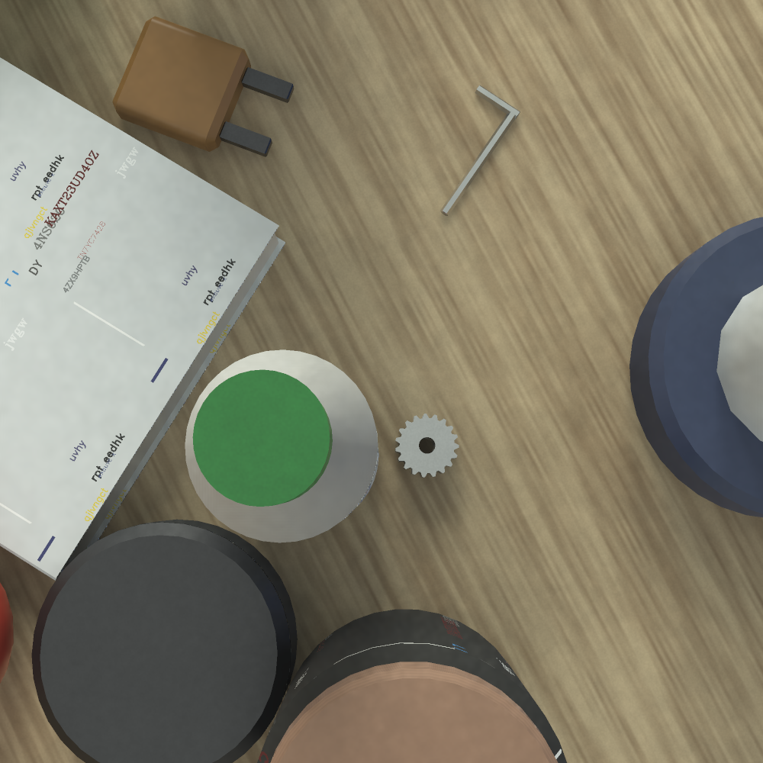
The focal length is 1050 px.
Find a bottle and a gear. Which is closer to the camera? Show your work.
Bottle: at (281, 446), depth ~ 23.0 cm
Gear: at (436, 438), depth ~ 36.7 cm
Comparison: 23.0 < 36.7
Closer to the camera: bottle
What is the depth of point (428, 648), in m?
0.289
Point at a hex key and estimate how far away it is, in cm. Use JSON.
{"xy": [486, 149], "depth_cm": 39.0}
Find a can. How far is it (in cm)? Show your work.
Position in the image: (164, 646)
Edges: (33, 641), (297, 641)
Span in the image = 297 - 33 = 264 px
Actual span ~ 8.6 cm
Depth = focal length * actual span / span in the image = 1050 * 8.6 / 264 = 34.2 cm
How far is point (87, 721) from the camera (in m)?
0.339
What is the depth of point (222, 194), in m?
0.364
